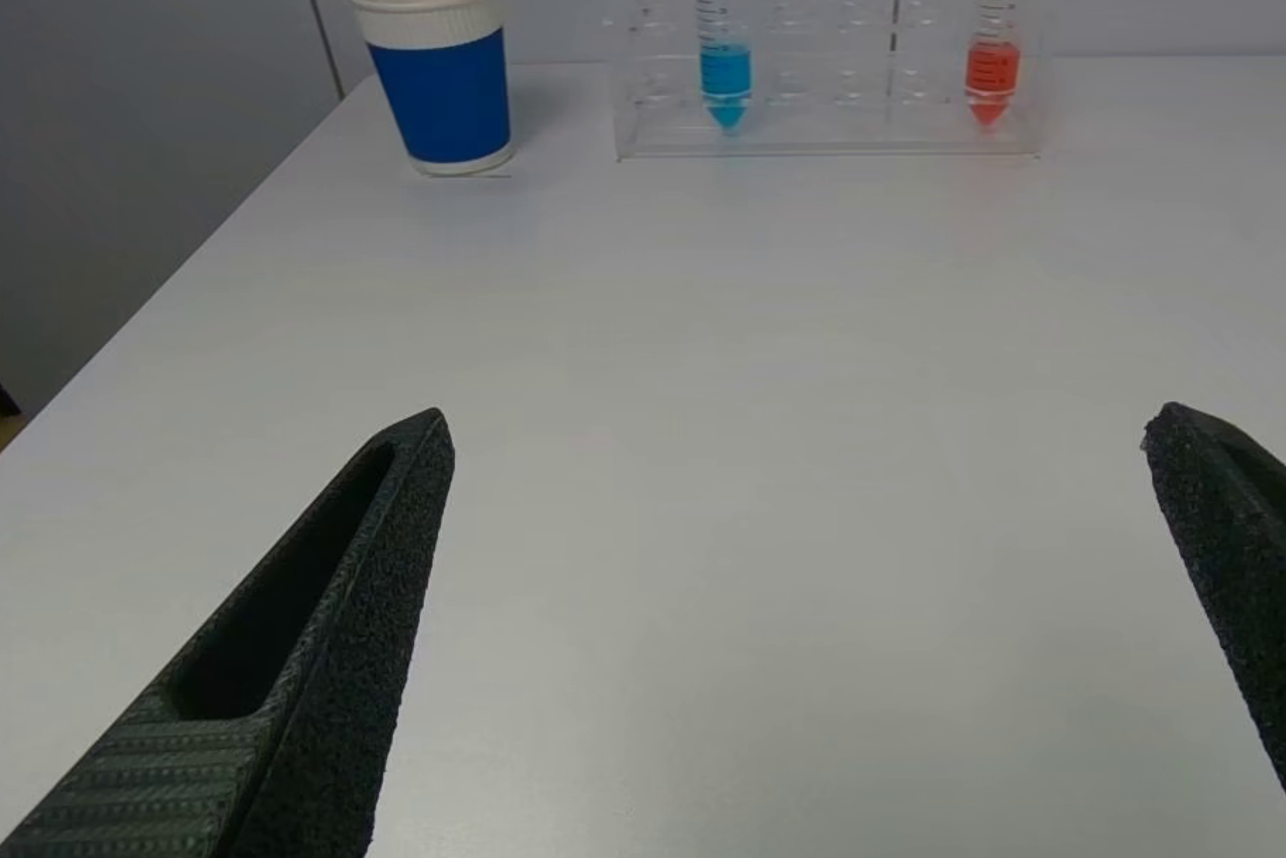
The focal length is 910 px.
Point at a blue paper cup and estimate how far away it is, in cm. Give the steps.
Position in the image: (431, 7)
Endpoints: (380, 75), (505, 65)
Size in the image = √((505 - 380)² + (75 - 65)²) = 125 px
Actual size ≈ 6.5 cm
Depth = focal length × actual size / size in the image = 910 × 6.5 / 125 = 47.3 cm
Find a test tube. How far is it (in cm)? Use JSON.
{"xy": [726, 61], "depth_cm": 49.8}
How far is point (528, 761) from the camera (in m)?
0.238
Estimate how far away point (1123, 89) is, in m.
0.593
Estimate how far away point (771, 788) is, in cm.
22.9
